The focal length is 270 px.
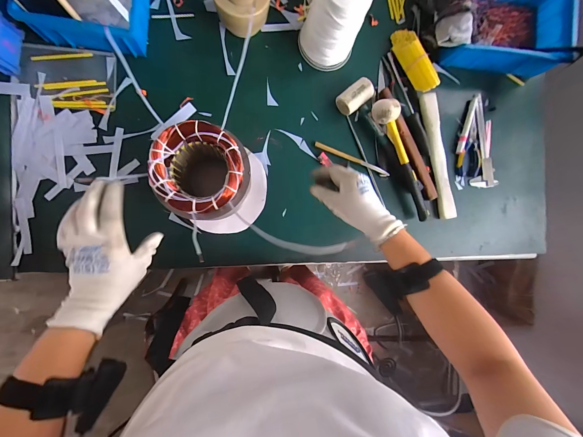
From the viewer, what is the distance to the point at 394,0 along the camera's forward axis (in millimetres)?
642

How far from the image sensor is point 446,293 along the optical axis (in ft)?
1.14

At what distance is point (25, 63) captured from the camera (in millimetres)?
525

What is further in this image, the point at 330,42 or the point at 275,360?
the point at 330,42

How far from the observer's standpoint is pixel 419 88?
2.038ft

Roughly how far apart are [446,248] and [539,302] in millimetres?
1092

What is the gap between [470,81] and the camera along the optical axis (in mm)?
694

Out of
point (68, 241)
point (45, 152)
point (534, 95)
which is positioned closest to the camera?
point (68, 241)

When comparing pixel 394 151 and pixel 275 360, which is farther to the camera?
pixel 394 151

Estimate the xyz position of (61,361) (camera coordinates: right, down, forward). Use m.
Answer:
(-0.251, 0.156, 0.289)

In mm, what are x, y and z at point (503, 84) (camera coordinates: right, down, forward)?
(566, -357, 707)

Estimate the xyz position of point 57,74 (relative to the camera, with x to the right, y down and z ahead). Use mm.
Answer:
(-474, -292, 538)

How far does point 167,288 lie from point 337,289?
85.4 cm

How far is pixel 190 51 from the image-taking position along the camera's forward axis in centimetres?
57.6

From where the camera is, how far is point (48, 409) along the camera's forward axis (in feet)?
0.88

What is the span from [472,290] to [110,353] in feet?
5.40

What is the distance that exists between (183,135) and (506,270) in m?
1.39

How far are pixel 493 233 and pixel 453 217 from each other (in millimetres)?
138

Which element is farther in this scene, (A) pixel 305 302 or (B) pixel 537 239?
(B) pixel 537 239

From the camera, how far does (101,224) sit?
320mm

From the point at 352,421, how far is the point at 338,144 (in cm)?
54.2

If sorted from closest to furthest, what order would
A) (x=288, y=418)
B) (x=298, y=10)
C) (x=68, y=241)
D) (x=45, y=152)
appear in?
(x=288, y=418)
(x=68, y=241)
(x=45, y=152)
(x=298, y=10)

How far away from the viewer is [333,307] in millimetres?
487
